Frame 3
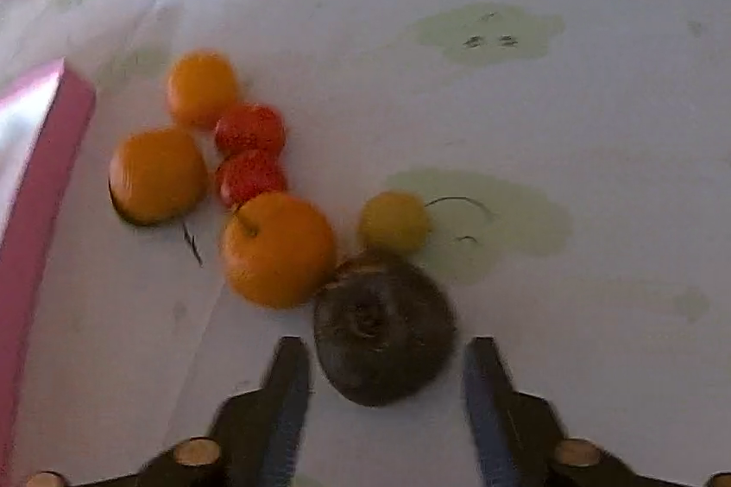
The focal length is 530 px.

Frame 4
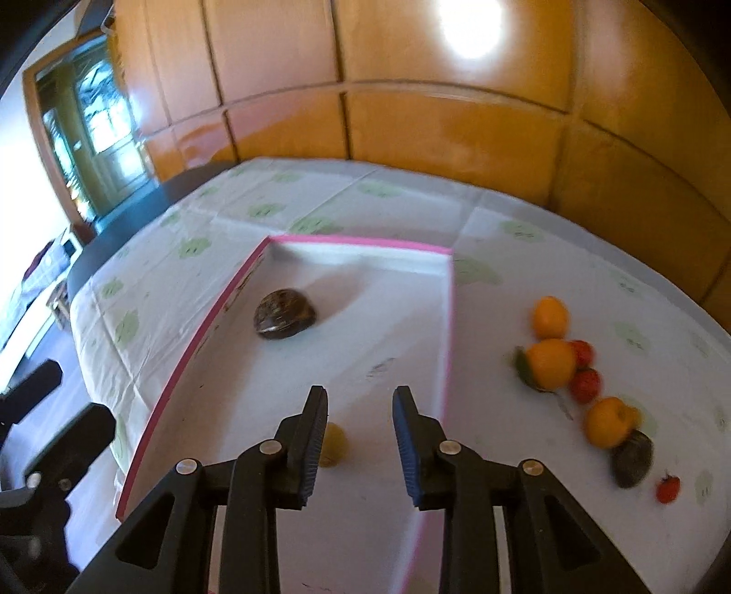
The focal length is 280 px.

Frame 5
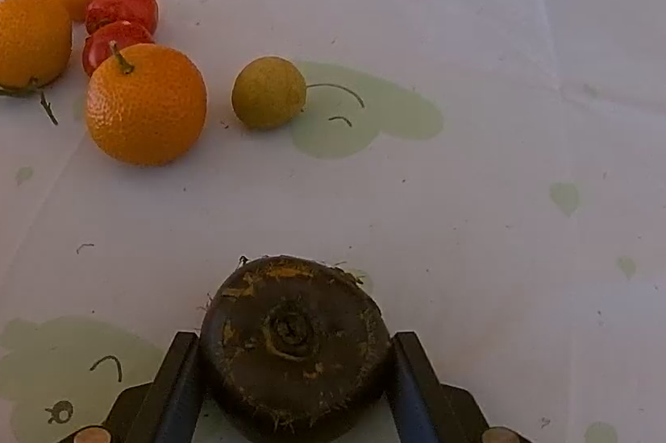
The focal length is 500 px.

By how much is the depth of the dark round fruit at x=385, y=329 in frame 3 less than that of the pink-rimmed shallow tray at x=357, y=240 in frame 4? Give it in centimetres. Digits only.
11.5
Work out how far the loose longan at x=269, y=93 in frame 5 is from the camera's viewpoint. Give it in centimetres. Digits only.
15.4
